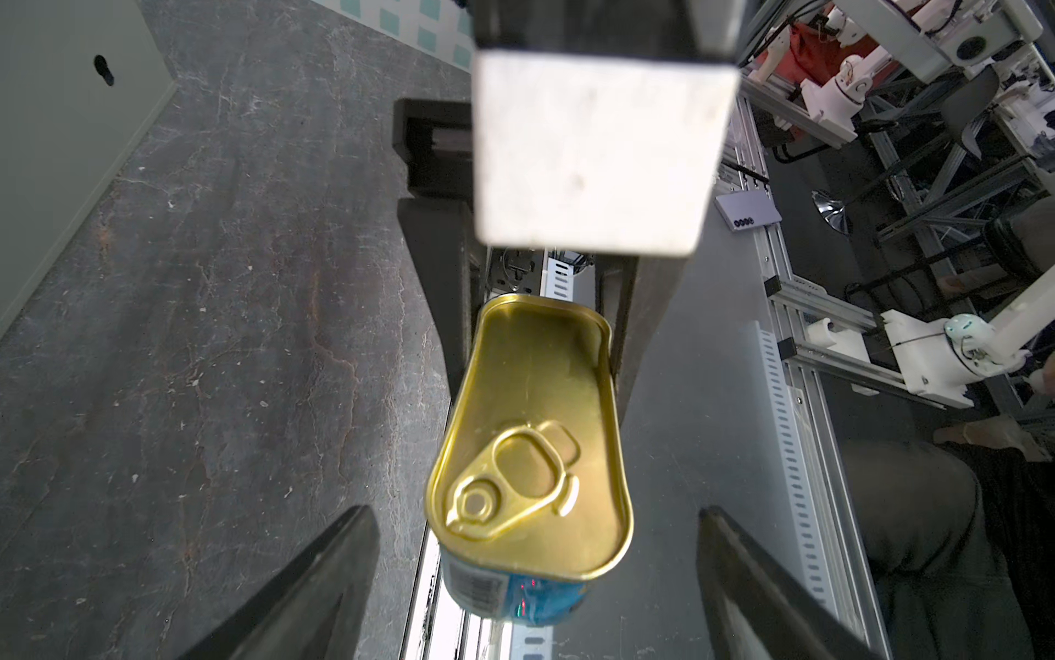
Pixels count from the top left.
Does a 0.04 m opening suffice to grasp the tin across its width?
no

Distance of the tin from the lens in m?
0.096 m

